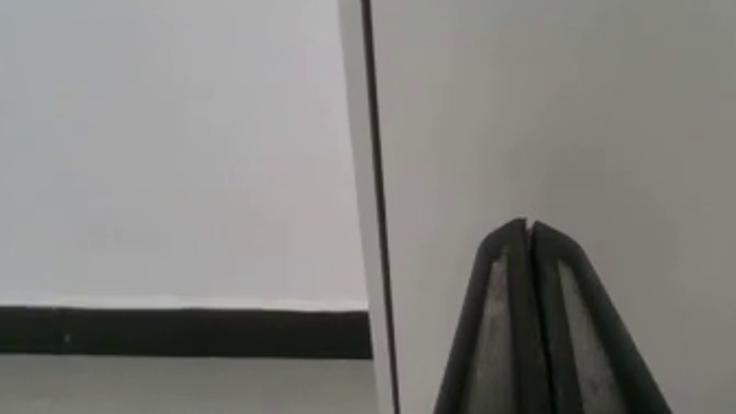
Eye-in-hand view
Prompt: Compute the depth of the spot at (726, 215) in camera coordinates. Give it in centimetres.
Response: Depth: 27.9 centimetres.

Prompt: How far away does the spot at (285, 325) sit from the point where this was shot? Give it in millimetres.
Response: Approximately 663 millimetres.

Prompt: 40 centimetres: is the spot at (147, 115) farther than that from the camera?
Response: Yes

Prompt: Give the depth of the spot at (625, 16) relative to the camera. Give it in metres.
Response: Maybe 0.236 metres.

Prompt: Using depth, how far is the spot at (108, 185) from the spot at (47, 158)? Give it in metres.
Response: Roughly 0.046 metres.

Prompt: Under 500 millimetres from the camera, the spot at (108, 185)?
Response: No

